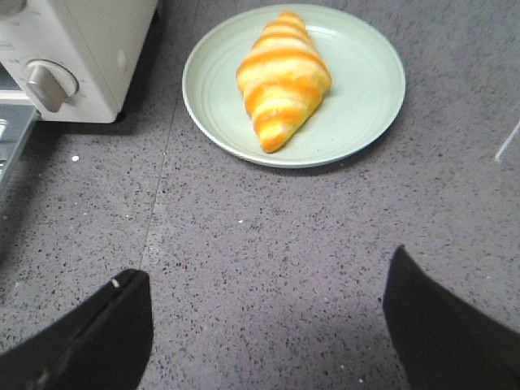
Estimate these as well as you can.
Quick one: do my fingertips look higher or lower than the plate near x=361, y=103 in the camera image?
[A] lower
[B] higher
[A] lower
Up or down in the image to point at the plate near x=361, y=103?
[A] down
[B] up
[B] up
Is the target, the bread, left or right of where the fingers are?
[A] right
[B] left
[A] right
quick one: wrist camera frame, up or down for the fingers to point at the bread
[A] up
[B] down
[A] up
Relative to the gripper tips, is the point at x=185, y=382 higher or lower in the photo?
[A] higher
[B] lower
[B] lower
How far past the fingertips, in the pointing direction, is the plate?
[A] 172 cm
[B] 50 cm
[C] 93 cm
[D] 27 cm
[D] 27 cm
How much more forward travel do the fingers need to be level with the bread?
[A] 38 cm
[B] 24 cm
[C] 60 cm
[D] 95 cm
[B] 24 cm
